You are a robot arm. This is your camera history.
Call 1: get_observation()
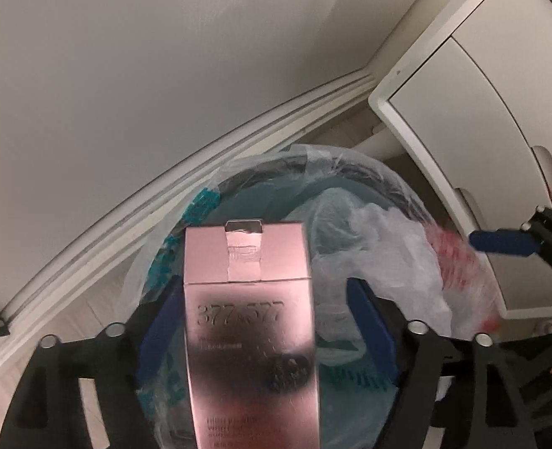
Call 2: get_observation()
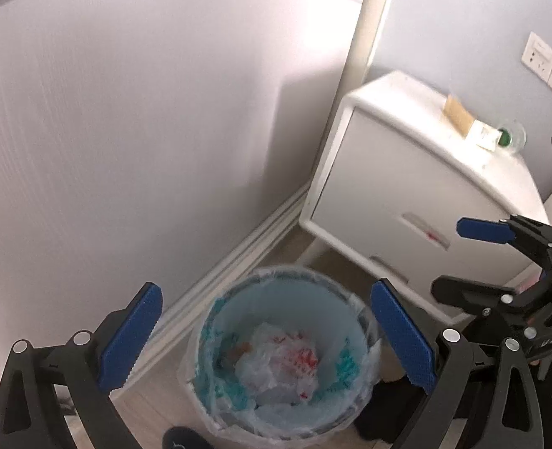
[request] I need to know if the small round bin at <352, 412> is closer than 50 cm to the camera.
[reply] yep
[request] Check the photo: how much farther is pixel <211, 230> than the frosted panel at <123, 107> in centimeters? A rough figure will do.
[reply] about 28 cm
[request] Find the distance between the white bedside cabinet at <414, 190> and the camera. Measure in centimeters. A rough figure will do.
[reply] about 31 cm
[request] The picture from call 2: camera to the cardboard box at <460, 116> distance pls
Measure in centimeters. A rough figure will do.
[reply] about 30 cm
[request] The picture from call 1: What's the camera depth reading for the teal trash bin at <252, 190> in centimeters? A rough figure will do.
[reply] about 16 cm
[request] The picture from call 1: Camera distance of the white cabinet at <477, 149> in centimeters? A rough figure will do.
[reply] about 19 cm
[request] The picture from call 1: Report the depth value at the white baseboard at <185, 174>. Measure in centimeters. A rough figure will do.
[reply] about 35 cm
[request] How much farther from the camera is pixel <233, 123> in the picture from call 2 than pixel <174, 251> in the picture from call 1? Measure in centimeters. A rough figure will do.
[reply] 21 cm
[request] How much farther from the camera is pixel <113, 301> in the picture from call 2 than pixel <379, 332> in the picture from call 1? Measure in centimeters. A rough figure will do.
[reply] 25 cm
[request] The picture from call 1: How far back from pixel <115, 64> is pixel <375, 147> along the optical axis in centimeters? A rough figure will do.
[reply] about 22 cm
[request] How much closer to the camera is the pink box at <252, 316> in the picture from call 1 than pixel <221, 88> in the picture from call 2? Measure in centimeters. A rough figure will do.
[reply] 17 cm
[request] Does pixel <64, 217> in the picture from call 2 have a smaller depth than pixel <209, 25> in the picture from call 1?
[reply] nope
